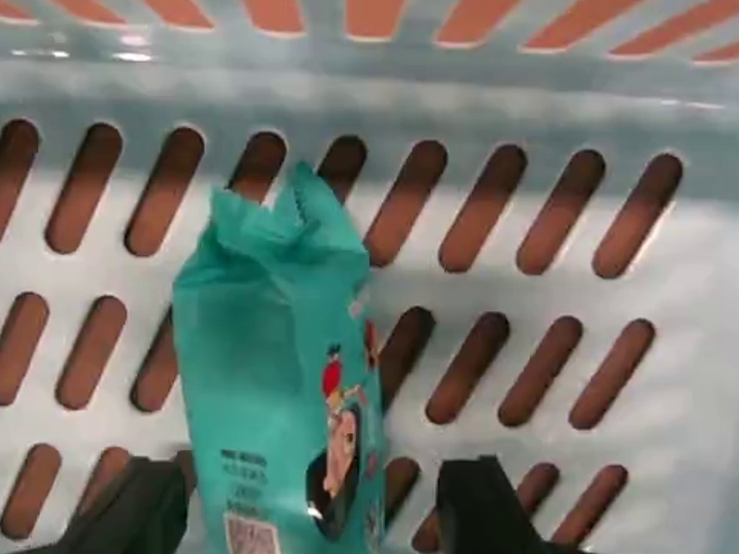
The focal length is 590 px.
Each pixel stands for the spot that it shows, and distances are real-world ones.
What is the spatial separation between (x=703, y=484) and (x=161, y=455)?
0.557 ft

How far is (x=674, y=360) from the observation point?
0.177 m

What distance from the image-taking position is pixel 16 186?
15.7 cm

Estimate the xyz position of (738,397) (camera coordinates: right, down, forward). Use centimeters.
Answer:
(11.1, 3.6, 17.9)

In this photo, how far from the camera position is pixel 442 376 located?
0.577 ft

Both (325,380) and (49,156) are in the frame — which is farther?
(49,156)

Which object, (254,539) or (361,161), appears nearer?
(254,539)

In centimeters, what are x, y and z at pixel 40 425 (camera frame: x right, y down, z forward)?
(-9.9, 4.5, 17.3)

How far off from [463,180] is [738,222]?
0.079 metres

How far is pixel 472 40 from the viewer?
13.0cm

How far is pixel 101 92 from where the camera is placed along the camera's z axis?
15.3cm

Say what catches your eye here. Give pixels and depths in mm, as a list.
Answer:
- potato chips [280, 417]: 124 mm

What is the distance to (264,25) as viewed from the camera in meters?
0.126

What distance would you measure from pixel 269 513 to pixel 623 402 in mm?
112

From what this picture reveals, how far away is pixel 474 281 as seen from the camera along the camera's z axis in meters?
0.169

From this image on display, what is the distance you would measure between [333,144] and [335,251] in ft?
0.115

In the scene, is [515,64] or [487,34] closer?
[487,34]

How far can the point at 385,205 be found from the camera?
0.535ft
